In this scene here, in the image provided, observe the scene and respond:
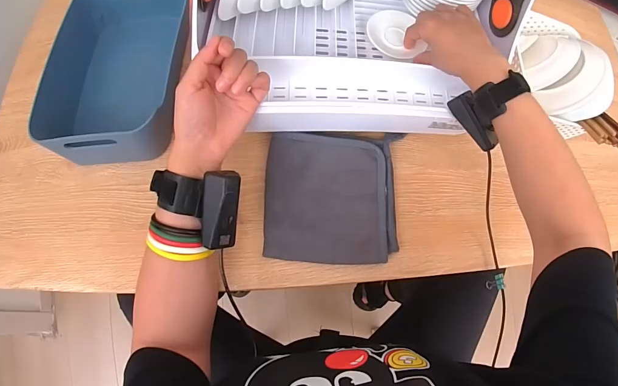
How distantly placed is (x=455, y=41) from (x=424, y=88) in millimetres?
103

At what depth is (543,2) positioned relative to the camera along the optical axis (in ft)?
2.06

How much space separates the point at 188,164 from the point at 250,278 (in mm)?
144

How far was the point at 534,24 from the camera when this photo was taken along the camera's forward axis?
1.514ft

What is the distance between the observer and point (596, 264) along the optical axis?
23.5 centimetres

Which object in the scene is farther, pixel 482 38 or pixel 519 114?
pixel 482 38

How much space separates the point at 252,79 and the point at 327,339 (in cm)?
32.5

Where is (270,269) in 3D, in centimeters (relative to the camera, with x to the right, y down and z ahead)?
(-4.3, 8.2, 40.1)

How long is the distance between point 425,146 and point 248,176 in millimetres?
228

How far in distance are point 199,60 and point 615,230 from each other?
639 mm

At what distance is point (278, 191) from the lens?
41.5 centimetres

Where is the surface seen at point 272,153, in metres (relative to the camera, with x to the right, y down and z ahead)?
(-0.043, -0.046, 0.431)

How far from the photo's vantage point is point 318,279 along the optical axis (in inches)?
16.00

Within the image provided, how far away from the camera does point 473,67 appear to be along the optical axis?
1.106 feet

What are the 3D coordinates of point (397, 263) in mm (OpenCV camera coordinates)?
(99, 80, 410)

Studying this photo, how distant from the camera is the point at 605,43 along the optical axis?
57.9 centimetres

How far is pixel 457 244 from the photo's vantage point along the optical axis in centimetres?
42.7

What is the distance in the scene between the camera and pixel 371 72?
17.37 inches

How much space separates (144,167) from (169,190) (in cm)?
12.3
